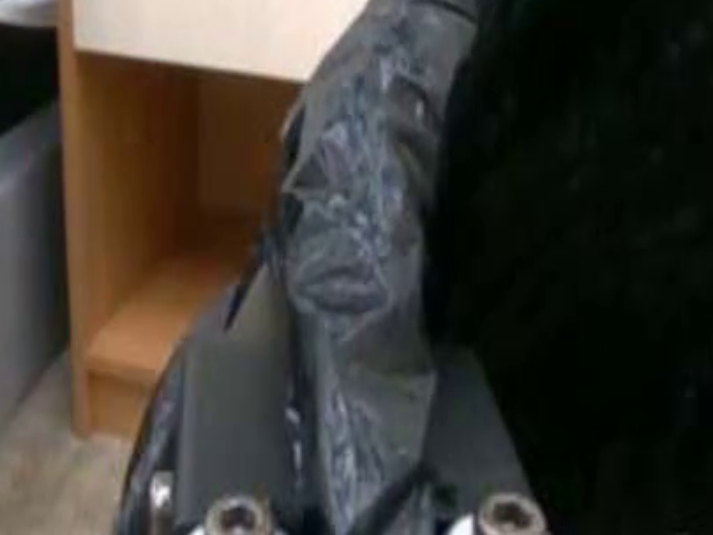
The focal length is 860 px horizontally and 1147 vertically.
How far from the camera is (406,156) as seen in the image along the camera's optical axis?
124mm

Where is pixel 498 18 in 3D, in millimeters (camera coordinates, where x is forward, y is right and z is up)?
(143, 22, 30)

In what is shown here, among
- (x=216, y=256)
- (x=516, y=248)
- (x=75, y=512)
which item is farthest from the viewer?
(x=216, y=256)

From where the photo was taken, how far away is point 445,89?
13.2 cm

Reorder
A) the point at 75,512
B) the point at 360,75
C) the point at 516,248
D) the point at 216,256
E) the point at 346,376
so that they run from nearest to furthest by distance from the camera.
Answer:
the point at 346,376 < the point at 360,75 < the point at 516,248 < the point at 75,512 < the point at 216,256

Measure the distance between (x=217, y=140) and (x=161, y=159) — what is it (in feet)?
0.432

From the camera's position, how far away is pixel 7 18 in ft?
2.252

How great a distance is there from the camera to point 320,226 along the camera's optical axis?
0.116 metres

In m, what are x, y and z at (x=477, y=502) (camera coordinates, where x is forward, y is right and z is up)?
(0.102, 0.014, -0.020)

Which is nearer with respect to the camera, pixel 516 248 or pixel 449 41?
pixel 449 41

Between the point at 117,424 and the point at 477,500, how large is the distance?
725 mm

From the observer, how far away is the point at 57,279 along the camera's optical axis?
83.6 centimetres

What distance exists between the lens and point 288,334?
0.114 meters

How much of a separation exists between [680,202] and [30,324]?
2.302 ft

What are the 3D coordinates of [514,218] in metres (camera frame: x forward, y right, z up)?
(0.184, 0.031, 0.007)

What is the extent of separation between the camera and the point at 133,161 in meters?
0.811

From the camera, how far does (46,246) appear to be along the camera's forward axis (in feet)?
2.639

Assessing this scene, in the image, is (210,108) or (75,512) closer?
(75,512)

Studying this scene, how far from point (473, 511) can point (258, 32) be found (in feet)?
1.871

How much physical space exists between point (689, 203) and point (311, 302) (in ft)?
0.378

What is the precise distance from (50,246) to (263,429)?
0.761 m

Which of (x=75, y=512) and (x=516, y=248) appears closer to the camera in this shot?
(x=516, y=248)

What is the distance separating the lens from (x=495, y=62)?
5.84 inches
